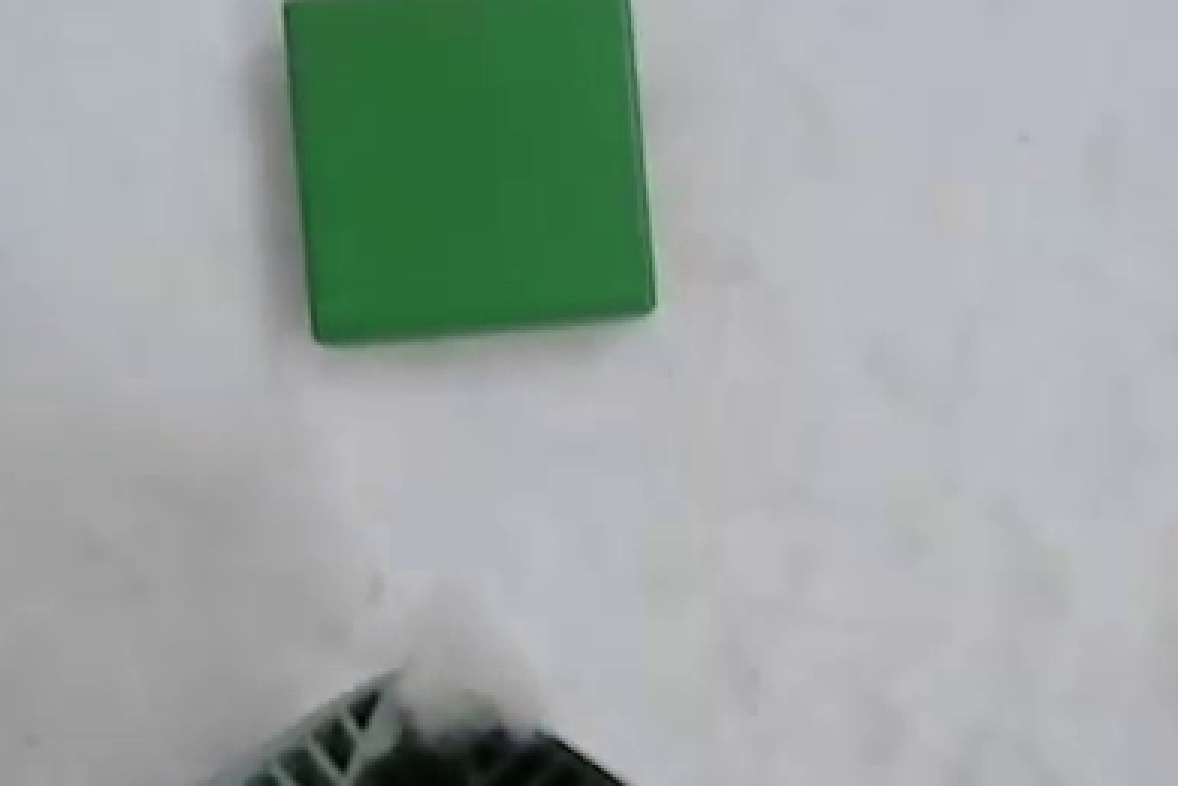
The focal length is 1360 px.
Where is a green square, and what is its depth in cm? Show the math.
Position in the image: (472, 152)
Edge pixels: (298, 173), (640, 141)
Apparent span = √((640 − 298)² + (173 − 141)²) = 343 px
Actual span ≈ 3.4 cm
Distance from the camera = focal length × actual span / apparent span = 1360 × 3.4 / 343 = 13.5 cm
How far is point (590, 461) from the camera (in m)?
0.146
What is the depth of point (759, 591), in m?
0.145
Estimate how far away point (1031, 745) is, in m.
0.144
